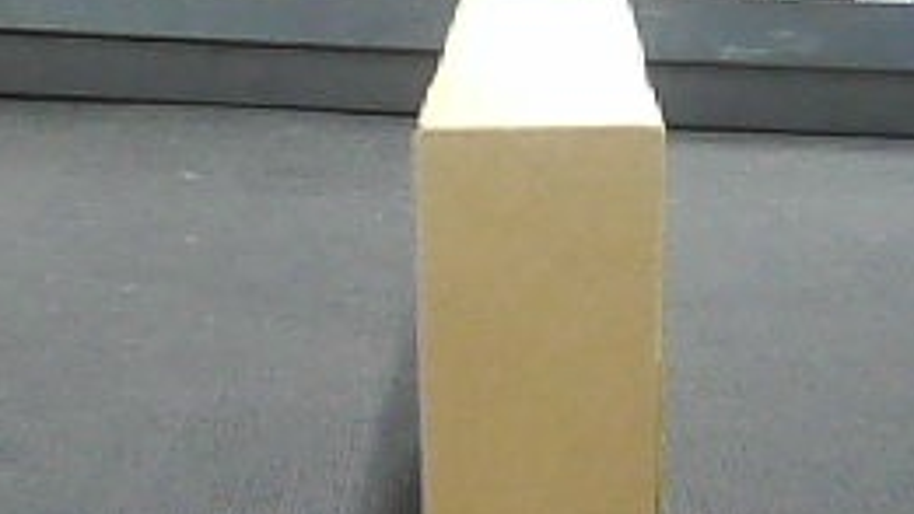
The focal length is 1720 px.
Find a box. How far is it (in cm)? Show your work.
Position in the image: (544, 368)
Endpoints: (418, 358), (663, 358)
Span in the image = 663 − 418 = 245 px
True span ≈ 5.4 cm
Depth = focal length × true span ÷ span in the image = 1720 × 5.4 ÷ 245 = 37.9 cm
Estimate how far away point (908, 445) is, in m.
0.610
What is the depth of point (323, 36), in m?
1.051
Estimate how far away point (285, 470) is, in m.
0.566
